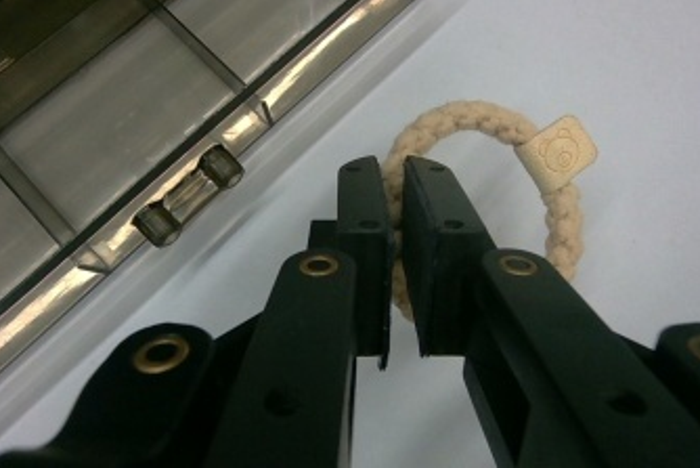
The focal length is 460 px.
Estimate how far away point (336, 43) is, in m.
0.15
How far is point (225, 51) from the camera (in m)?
0.17
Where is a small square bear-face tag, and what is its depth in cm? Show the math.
Position in the image: (556, 154)
Edge pixels: (530, 173), (588, 135)
Apparent span = sqrt((588 - 530)**2 + (173 - 135)**2) = 69 px
Physical span ~ 1.6 cm
Depth = focal length * physical span / apparent span = 460 * 1.6 / 69 = 10.7 cm
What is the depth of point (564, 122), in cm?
10.6
